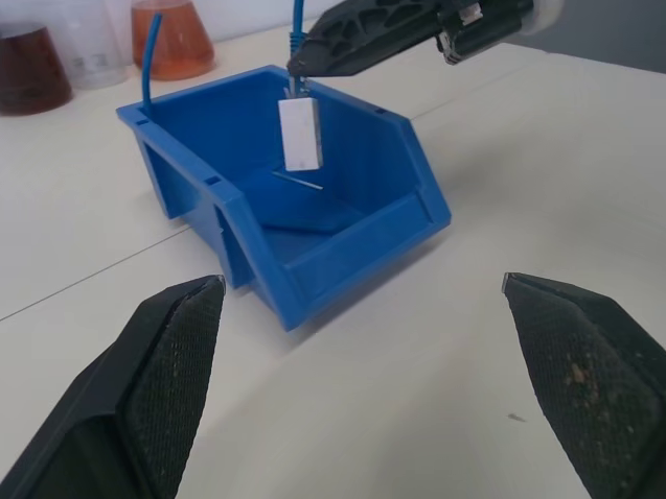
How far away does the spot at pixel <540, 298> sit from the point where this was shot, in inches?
3.4 inches
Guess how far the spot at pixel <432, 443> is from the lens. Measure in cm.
17.7 centimetres
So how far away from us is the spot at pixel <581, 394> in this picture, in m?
0.072 metres
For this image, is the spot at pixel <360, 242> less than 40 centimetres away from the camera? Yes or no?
yes
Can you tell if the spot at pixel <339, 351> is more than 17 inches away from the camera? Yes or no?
no
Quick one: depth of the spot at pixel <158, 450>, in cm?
6.5 centimetres
